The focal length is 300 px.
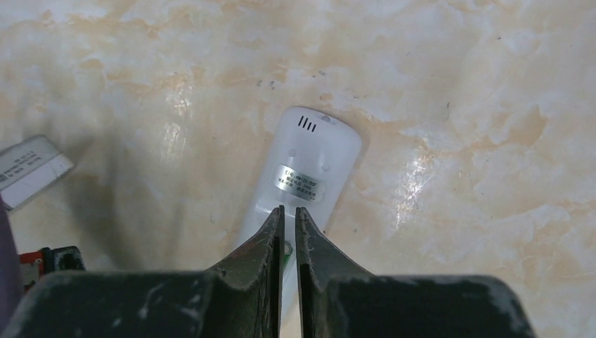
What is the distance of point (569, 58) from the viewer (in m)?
0.15

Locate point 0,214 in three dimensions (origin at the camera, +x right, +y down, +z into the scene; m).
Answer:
(-0.129, 0.019, 0.130)

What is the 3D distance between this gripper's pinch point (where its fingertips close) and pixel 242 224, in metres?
0.05

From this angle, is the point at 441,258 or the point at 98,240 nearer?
the point at 441,258

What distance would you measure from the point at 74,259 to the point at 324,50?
0.539ft

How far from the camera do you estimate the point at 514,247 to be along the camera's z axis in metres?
0.17

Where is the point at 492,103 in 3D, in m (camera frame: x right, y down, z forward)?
(0.101, -0.035, 0.157)

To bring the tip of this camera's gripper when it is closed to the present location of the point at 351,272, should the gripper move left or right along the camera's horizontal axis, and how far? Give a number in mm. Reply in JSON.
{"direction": "right", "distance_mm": 17}

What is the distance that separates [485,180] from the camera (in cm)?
16.5

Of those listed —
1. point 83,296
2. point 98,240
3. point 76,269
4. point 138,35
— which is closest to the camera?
point 83,296

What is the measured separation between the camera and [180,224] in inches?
7.49

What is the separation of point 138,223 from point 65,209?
5.1 centimetres

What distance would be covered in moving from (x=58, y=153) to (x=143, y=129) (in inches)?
1.70

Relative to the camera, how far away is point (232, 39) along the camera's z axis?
0.539 ft

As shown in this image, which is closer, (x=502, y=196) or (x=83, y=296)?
(x=83, y=296)

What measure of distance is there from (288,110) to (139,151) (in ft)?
0.31

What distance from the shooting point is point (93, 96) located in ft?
0.59

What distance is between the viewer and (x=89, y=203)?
0.19 m

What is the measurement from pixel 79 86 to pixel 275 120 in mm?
120

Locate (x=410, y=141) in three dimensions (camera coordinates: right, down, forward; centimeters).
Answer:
(6.1, -1.6, 16.5)

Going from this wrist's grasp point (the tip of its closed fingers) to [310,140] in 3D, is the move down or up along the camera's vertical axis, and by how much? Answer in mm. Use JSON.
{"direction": "up", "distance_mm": 36}

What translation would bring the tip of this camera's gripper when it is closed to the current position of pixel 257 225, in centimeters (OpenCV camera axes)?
(-1.9, 1.0, 1.9)

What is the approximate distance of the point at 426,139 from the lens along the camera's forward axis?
164 mm

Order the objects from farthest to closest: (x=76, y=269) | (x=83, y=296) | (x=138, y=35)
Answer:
(x=138, y=35)
(x=76, y=269)
(x=83, y=296)

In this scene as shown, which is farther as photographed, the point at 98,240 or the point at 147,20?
the point at 98,240

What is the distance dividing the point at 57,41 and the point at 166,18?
0.07 m

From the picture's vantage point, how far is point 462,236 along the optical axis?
17.3 cm
